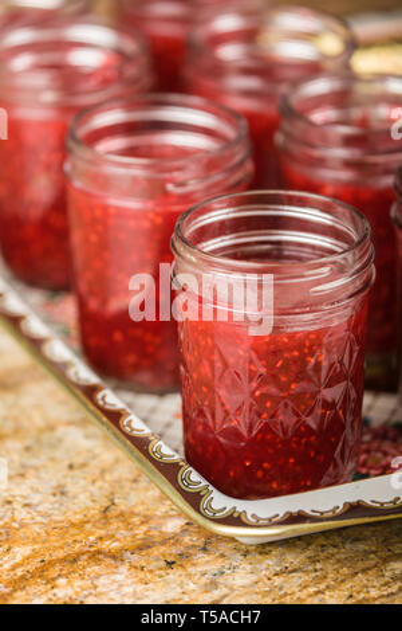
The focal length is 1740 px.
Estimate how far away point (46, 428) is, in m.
0.68
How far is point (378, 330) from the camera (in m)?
0.70
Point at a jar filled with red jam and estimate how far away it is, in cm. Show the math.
Pixel: (272, 340)
Opposite edges: (272, 192), (272, 496)
Apparent span = 496 − 192 = 304 px
Actual span ≈ 10.5 cm
Distance = focal length × actual span ÷ apparent span = 1740 × 10.5 ÷ 304 = 60.1 cm
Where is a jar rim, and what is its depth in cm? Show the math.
Pixel: (275, 202)
Opposite edges: (173, 236), (369, 228)
Apparent span = √((369 − 173)² + (236 − 228)²) = 196 px
Actual span ≈ 6.9 cm
Distance = focal length × actual span ÷ apparent span = 1740 × 6.9 ÷ 196 = 61.3 cm
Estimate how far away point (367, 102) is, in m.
0.74
